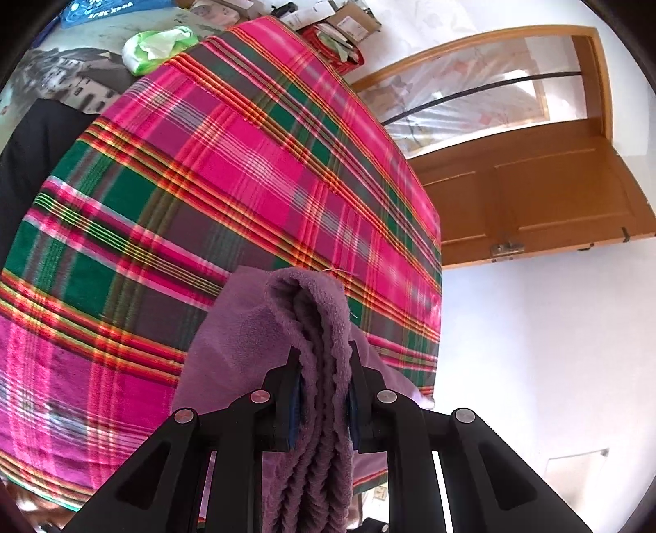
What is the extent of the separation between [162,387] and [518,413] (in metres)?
1.612

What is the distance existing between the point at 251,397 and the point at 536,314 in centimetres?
164.3

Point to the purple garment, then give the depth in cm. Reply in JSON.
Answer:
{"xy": [311, 328], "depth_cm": 12.5}

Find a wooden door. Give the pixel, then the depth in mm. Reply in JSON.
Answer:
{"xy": [533, 192], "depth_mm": 1134}

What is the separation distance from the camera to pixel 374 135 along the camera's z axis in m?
0.551

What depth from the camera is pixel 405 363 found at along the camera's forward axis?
52.7 centimetres

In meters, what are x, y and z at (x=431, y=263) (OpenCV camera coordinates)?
(0.318, -0.057, 0.725)

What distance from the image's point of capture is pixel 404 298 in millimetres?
548

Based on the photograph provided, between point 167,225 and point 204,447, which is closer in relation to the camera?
point 204,447

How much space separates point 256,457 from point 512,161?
2.063 meters

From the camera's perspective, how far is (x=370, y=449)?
74 mm

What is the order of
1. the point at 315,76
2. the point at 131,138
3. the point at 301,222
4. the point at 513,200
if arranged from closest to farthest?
the point at 131,138 < the point at 301,222 < the point at 315,76 < the point at 513,200

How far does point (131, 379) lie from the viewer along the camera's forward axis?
159 millimetres

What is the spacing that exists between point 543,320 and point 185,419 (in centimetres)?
166.8

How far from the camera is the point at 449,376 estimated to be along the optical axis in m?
1.379

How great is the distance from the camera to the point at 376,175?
0.524 metres

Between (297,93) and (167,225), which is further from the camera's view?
(297,93)

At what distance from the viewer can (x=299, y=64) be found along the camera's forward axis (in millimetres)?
370

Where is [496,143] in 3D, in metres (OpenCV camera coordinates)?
(1.349, -1.104, 1.451)
